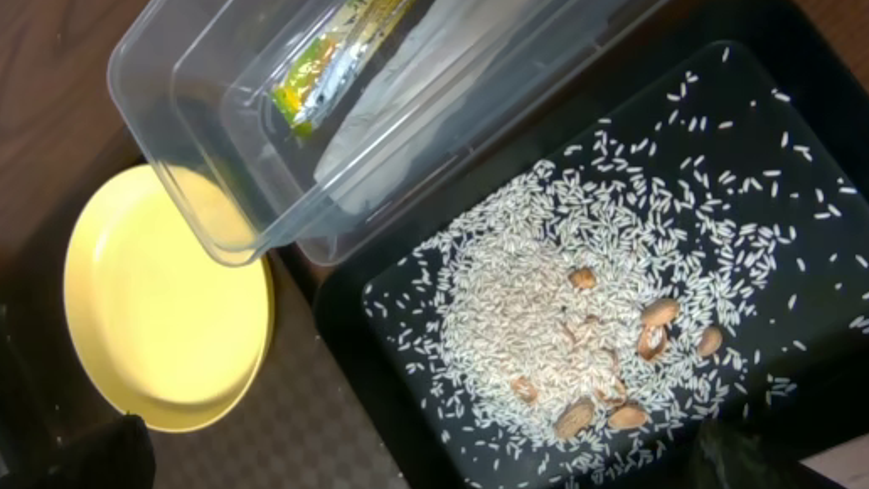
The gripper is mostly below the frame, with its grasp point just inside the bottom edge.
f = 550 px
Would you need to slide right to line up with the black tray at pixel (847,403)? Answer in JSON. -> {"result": true}
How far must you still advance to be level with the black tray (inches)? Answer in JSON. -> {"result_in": 5.1}
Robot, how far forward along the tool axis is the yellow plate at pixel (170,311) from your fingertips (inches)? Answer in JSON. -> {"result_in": 10.8}
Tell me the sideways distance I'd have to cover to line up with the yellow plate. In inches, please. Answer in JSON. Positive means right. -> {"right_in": -7.0}
